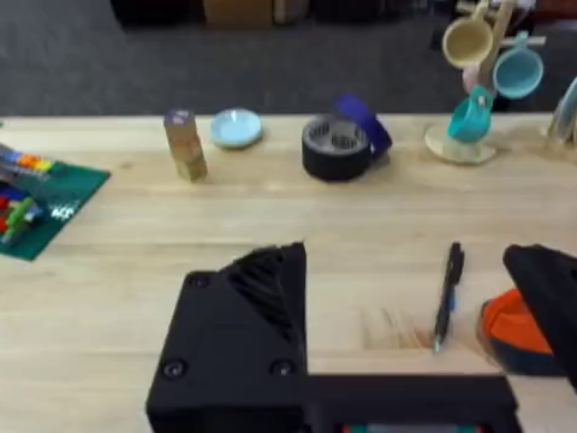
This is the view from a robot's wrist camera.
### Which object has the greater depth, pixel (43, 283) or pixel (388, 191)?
Pixel (388, 191).

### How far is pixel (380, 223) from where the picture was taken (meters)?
~0.530 m.

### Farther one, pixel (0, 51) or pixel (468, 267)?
Pixel (0, 51).

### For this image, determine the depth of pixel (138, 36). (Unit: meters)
~3.090 m.

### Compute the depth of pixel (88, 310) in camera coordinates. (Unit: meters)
~0.459 m.

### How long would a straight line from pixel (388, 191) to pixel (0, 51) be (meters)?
~3.361 m.

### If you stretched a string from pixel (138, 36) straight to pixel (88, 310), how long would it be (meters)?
~3.066 m.

